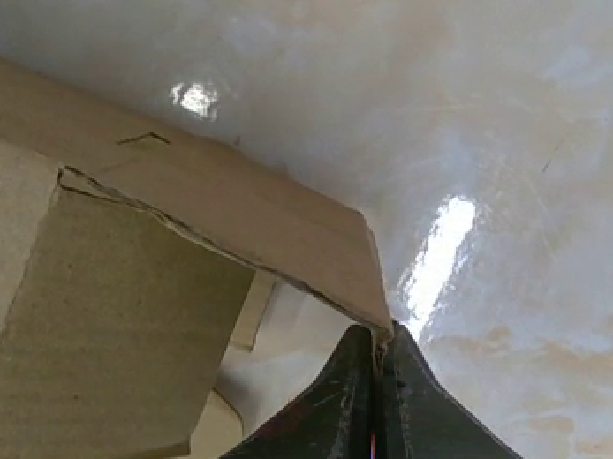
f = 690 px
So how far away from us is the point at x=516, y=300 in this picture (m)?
0.200
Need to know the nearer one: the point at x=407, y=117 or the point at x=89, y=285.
point at x=89, y=285
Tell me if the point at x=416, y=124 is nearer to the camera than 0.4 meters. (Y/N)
Y
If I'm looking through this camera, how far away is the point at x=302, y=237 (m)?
0.141
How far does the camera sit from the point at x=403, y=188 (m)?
0.194
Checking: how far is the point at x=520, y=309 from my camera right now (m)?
0.201
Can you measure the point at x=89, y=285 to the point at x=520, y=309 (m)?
0.133
